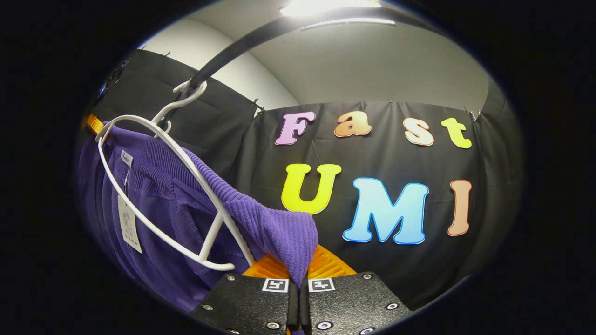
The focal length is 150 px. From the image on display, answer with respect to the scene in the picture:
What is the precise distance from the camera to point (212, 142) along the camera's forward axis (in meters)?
1.015

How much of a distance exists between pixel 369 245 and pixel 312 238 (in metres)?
0.547

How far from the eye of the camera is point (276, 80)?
6.915 ft

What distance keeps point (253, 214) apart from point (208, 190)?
4.2cm

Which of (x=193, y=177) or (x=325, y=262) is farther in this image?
(x=193, y=177)

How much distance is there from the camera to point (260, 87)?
1756 millimetres

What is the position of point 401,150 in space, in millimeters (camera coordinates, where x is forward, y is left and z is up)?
(654, -547, 126)

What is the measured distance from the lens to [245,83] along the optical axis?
1501 mm

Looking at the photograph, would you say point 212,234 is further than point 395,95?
No

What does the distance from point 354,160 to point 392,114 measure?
19.81 inches

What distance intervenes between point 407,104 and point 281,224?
1.219 metres

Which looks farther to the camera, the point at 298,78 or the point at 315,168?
the point at 298,78

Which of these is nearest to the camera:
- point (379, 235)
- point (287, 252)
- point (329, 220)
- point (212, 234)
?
point (287, 252)

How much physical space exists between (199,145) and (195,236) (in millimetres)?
1056

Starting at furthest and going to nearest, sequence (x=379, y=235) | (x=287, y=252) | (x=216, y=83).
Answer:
(x=216, y=83) > (x=379, y=235) > (x=287, y=252)

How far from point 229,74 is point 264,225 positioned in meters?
1.925

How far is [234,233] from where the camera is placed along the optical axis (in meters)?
0.100

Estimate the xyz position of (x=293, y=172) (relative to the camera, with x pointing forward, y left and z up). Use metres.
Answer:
(0.865, 0.034, -0.011)

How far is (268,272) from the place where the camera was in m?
0.075

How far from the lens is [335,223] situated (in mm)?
595

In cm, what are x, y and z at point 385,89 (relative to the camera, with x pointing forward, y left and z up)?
(187.6, -150.0, 160.3)

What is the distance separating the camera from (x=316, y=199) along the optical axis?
712mm

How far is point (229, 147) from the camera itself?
3.748ft
